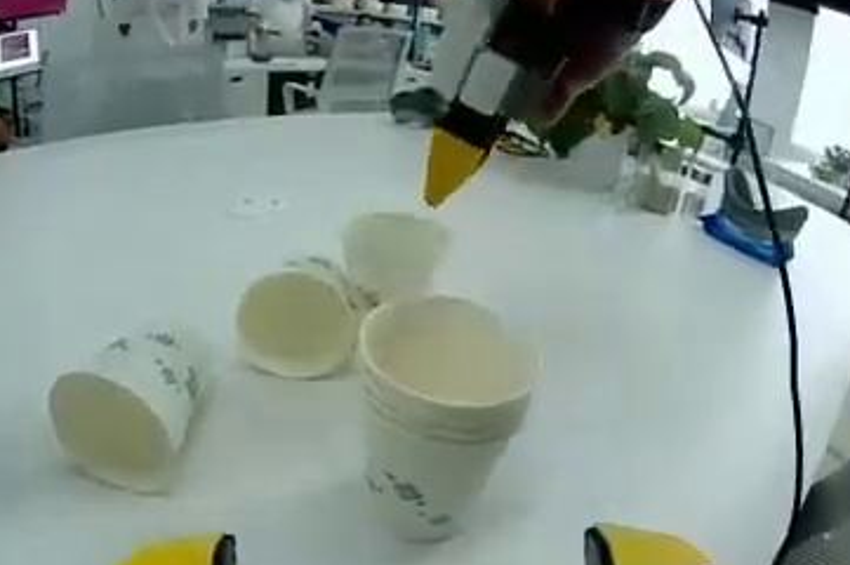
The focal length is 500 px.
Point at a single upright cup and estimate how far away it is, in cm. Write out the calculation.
Location: (394, 250)
Edges: (342, 256), (443, 256)
Apparent span = 443 - 342 = 101 px
True span ≈ 6.4 cm
Depth = focal length * true span / apparent span = 500 * 6.4 / 101 = 31.7 cm
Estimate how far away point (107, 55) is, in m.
0.83
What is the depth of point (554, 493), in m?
0.26
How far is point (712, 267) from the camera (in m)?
0.60
